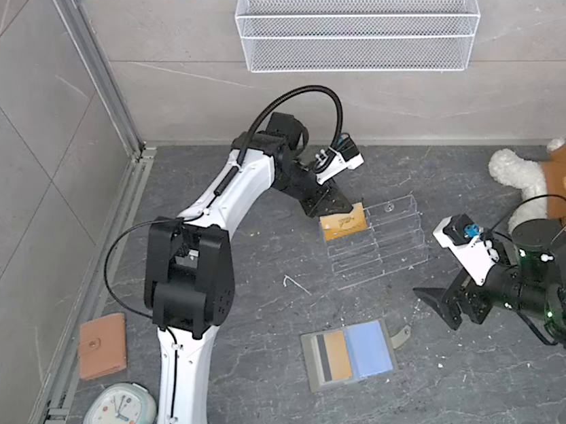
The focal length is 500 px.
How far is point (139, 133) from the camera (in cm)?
124.0
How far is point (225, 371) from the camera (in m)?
0.875
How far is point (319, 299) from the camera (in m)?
0.967
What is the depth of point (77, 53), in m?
1.022
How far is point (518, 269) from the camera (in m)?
0.599
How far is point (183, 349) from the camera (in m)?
0.605
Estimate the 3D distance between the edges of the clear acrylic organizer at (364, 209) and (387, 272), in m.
0.138
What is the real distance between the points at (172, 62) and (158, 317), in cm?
66.9
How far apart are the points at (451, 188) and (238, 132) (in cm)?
54.7
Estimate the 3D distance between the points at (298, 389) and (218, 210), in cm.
40.8
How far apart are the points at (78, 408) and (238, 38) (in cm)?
69.4
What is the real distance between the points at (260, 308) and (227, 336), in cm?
7.8
